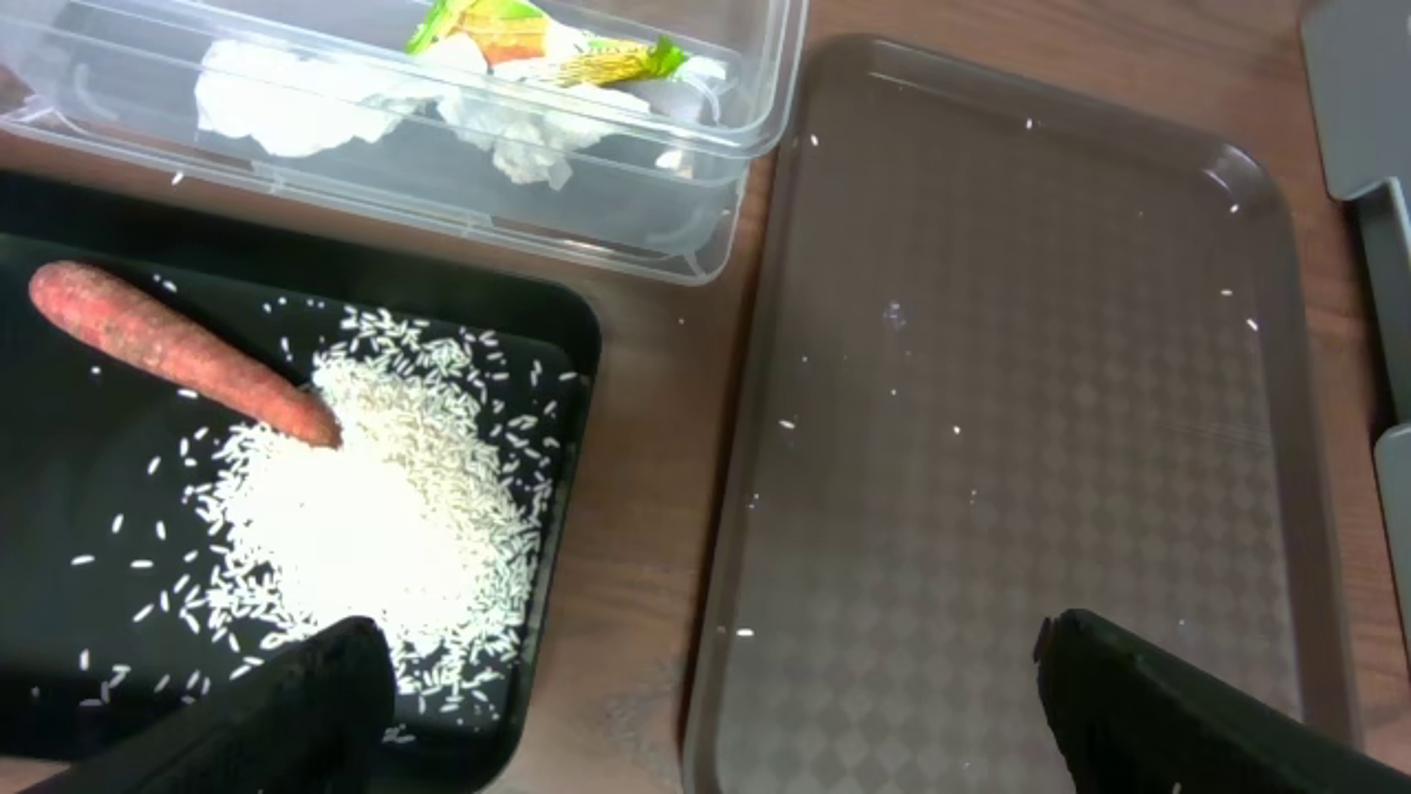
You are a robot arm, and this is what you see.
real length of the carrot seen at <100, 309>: 12 centimeters
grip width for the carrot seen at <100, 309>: 2 centimeters
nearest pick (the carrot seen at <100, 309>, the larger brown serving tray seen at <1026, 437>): the carrot
